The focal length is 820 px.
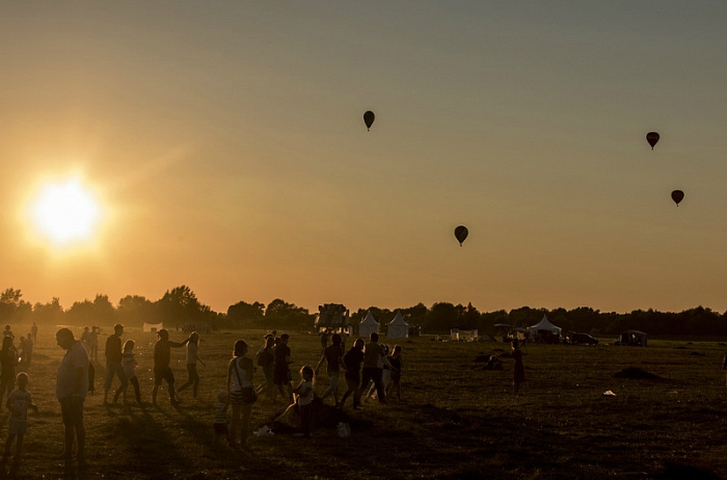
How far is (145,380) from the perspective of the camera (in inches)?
1453

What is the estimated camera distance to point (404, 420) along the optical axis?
72.4ft

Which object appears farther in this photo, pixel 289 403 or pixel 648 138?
pixel 648 138

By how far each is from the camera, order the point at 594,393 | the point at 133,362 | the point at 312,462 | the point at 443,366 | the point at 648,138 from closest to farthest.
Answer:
1. the point at 312,462
2. the point at 133,362
3. the point at 594,393
4. the point at 443,366
5. the point at 648,138

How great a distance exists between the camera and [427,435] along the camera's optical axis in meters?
19.6

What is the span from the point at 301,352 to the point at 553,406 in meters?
38.0

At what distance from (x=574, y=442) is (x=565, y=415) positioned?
16.5 feet

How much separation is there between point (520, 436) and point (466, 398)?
9.13 meters

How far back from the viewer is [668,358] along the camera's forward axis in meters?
65.1

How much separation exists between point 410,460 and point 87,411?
1153cm

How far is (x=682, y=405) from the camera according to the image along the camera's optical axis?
26.5 meters

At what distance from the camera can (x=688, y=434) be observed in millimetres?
20703

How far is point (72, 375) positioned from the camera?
51.2ft

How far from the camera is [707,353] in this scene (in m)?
77.9

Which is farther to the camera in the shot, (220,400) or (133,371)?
(133,371)

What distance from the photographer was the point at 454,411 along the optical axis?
2414 centimetres

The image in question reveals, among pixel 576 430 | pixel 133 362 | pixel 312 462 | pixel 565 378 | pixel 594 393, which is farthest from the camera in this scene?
pixel 565 378

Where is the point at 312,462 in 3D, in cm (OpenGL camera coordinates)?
(-100, -434, -1603)

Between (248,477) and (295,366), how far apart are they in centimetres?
3258

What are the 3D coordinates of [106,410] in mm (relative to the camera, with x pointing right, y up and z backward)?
(-7481, -4972, -23938)

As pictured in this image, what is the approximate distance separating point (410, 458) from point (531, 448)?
3.12 meters

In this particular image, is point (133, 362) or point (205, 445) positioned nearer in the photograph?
point (205, 445)

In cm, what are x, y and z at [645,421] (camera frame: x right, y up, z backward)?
(793, -510, -2314)
